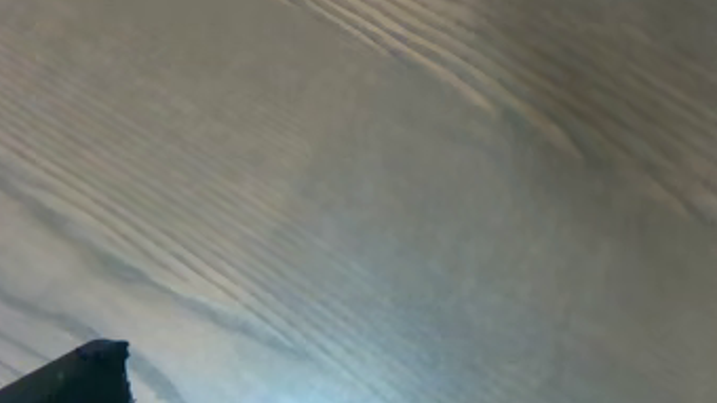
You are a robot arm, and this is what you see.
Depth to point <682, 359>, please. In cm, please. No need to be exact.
38 cm.

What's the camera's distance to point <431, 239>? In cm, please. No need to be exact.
41 cm.

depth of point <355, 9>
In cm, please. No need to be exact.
44 cm.

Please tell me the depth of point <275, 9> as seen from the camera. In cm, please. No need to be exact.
45 cm.

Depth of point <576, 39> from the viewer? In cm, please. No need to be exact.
42 cm.

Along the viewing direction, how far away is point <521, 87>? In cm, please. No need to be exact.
42 cm.

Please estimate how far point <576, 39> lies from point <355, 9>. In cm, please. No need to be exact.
15 cm.

